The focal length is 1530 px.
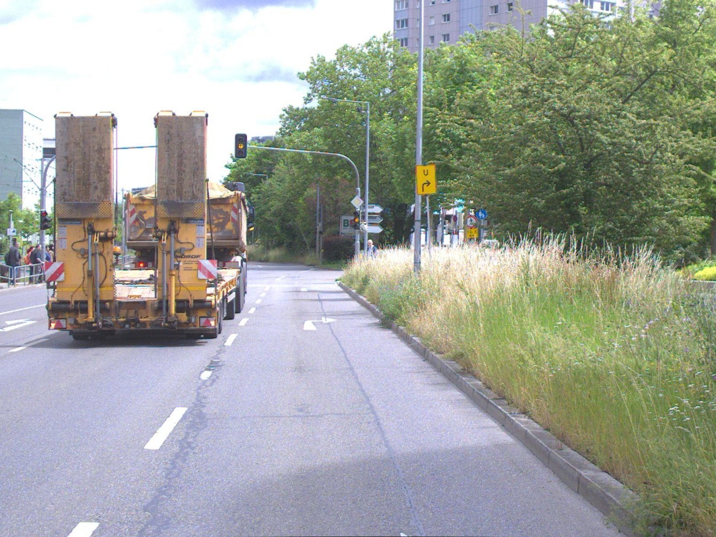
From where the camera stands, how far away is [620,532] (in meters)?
7.79

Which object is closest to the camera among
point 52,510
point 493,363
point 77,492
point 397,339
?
point 52,510

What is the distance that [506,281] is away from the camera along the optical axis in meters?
17.9

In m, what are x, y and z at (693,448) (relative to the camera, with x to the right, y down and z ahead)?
(1.75, 0.93, 7.98)

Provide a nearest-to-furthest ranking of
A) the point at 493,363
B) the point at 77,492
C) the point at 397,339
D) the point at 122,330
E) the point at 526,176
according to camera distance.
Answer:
1. the point at 77,492
2. the point at 493,363
3. the point at 122,330
4. the point at 397,339
5. the point at 526,176

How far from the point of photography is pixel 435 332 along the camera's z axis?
21.6m

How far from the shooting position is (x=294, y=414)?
45.4ft

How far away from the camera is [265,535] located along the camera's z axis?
26.4 ft

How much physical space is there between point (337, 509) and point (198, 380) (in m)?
8.63

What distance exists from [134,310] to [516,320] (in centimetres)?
849

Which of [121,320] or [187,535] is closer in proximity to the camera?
[187,535]

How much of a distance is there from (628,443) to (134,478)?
3.25 meters

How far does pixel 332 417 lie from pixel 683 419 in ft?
18.2

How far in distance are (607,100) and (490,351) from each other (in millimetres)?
17107

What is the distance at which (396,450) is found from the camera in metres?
11.7

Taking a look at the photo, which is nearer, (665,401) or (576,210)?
(665,401)

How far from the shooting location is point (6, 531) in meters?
8.10

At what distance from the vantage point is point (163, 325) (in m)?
22.7

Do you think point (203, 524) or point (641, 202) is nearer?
point (203, 524)

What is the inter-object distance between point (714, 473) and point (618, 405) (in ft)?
9.25

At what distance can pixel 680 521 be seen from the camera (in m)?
7.11

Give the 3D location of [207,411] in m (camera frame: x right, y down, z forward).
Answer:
(-1.39, 1.31, 14.16)

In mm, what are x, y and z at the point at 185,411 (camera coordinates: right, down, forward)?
(-1576, 1305, 14073)
